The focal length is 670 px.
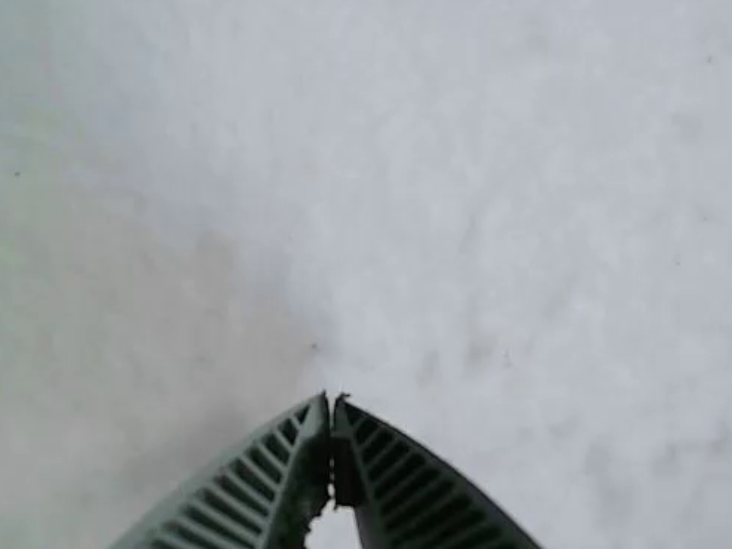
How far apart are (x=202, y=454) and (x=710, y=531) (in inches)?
4.23

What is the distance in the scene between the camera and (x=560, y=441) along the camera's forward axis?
0.139 metres

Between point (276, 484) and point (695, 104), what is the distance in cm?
11.5

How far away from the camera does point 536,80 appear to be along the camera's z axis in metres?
0.143

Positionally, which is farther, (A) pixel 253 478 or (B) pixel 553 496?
(B) pixel 553 496

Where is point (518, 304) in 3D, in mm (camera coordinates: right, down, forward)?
(32, 6, 140)

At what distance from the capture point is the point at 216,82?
142 millimetres

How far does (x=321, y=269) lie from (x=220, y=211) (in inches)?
0.95

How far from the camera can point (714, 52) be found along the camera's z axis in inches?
5.65

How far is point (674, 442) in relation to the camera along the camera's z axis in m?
0.140

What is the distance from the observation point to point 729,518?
0.456 ft

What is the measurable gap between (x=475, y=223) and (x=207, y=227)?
0.184 feet

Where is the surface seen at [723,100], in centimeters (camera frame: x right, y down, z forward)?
(7.5, -3.7, 14.3)

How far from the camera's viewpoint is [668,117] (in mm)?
143

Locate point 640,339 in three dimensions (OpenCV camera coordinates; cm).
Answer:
(5.8, 1.4, 14.0)

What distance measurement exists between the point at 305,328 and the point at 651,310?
0.073 metres

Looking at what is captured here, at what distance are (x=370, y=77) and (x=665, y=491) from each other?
0.350 feet

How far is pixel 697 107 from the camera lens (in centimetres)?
14.3

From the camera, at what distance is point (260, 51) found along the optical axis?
0.143 metres

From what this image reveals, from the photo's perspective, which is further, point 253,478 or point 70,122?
point 70,122
